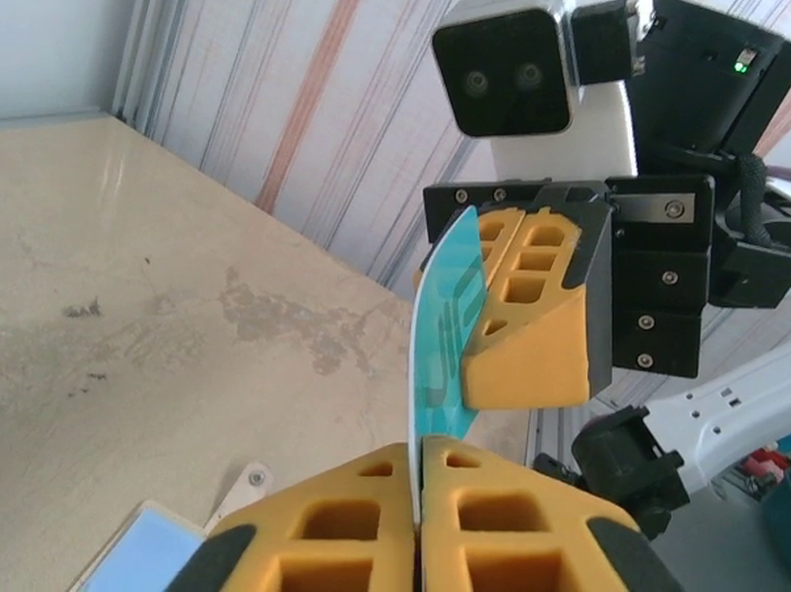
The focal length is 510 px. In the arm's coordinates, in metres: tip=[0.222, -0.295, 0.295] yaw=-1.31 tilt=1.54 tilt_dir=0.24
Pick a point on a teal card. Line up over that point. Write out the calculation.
Teal card: pixel (438, 336)
Spot straight below the gripper: (415, 460)
Gap right in the picture ≈ 0.000 m
Gap up in the picture ≈ 0.022 m
Picture right, in the arm's axes = (cos(yaw), sin(yaw)) = (cos(-1.31), sin(-1.31)) = (0.258, -0.966)
Picture up, in the arm's axes = (-sin(yaw), cos(yaw)) = (0.966, 0.258)
Move = gap right * picture right + gap up * picture up = 0.000 * (0.258, -0.966) + 0.022 * (0.966, 0.258) = (0.021, 0.006) m
Target = tip + move = (0.222, -0.295) + (0.021, 0.006) = (0.243, -0.289) m
Distance to move = sqrt(0.021^2 + 0.006^2) = 0.022 m
Already lined up (within 0.02 m)? 0.022 >= 0.02, so no
